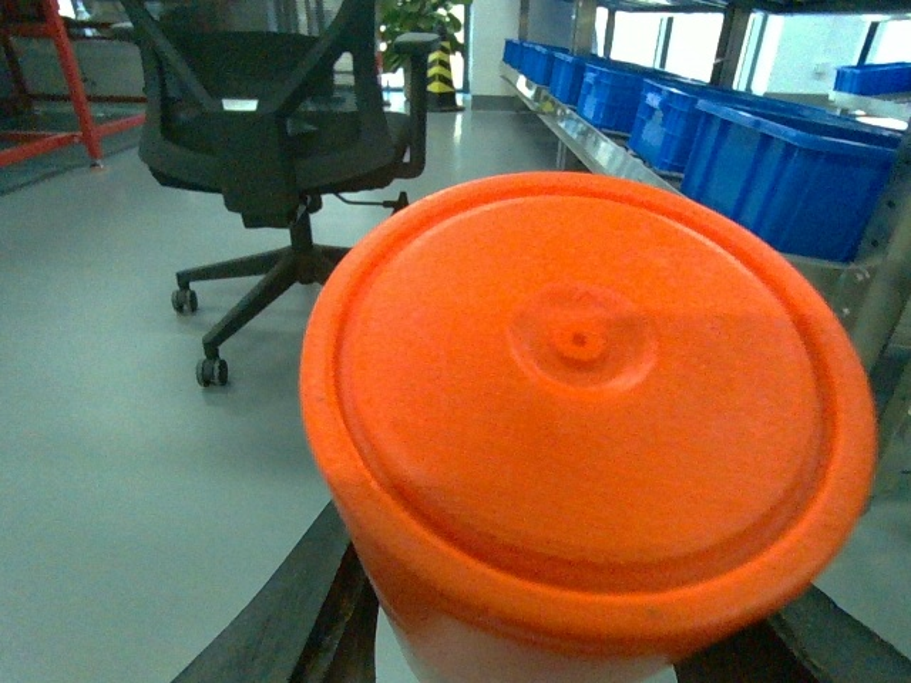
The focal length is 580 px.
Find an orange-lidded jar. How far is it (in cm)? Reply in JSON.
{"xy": [584, 413], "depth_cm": 6.3}
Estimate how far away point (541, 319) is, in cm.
6.3
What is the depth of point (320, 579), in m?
0.07
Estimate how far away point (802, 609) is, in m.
0.07
